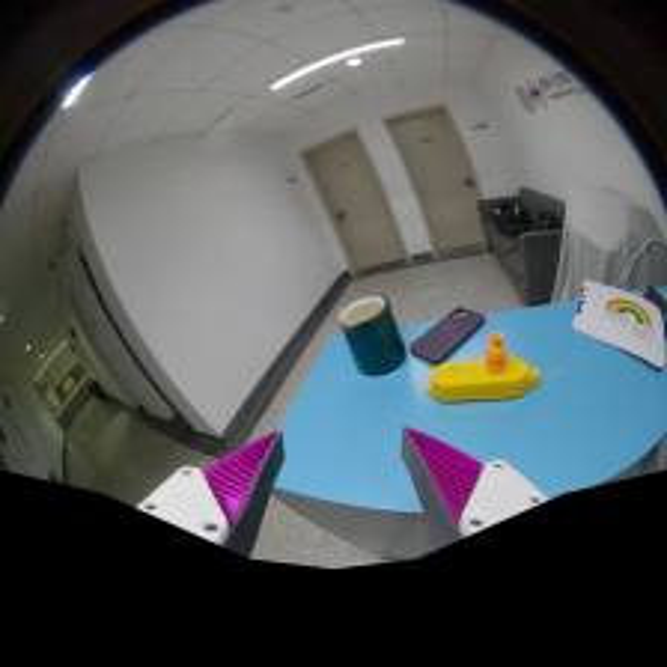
**Question:** If someone blew on the yellow toy boat from the side facing away from the middle of the photo, which way would it drift in the image, left or right?
**Answer:** Left.

**Question:** Which way should I slide the picture under the crop box to centre the yellow toy boat, left or right?
**Answer:** Left.

**Question:** Between the dark phone and the image centre, which has the smaller pixel x-coordinate, the centre or the object?
**Answer:** The centre.

**Question:** Which side border of the image, right or left, has less space between it and the dark phone?
**Answer:** Right.

